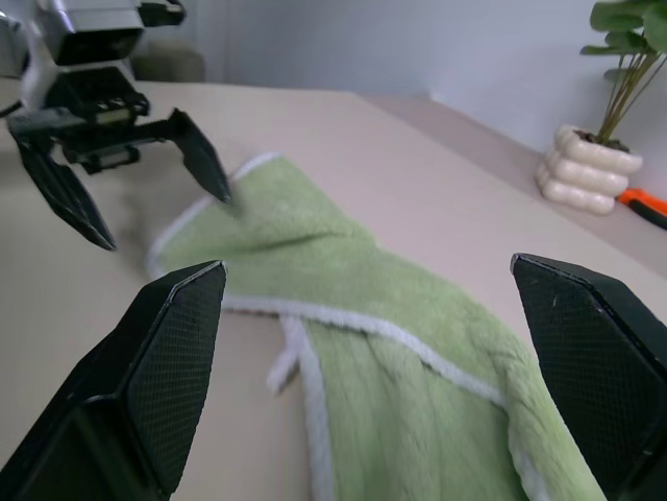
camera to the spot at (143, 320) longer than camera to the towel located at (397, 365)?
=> No
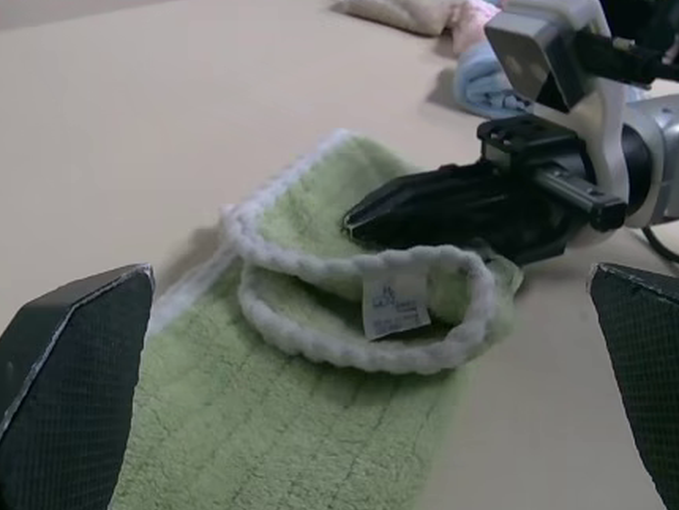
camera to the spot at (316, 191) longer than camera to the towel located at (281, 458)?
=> Yes
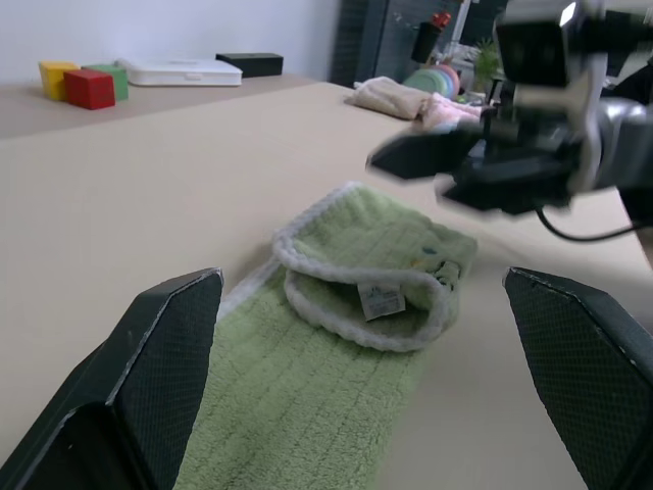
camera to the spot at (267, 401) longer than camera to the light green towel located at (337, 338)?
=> No
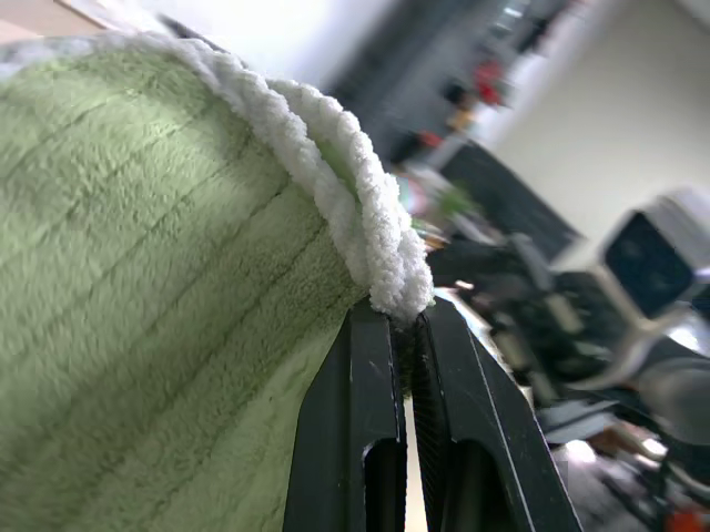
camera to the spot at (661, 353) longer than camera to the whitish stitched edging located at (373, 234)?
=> Yes
